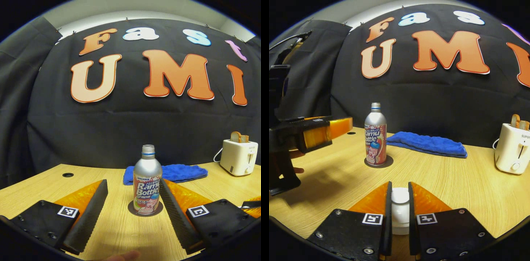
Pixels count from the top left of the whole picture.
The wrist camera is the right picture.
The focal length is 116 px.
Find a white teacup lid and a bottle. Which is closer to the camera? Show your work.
White teacup lid: at (400, 198), depth ≈ 11.0 cm
Bottle: at (375, 139), depth ≈ 30.0 cm
Depths: 11.0 < 30.0
Closer to the camera: white teacup lid
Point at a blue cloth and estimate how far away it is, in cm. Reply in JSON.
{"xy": [426, 144], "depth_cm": 44.7}
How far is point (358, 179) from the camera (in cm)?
25.1
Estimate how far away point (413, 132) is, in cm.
61.4
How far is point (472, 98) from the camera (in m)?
0.41
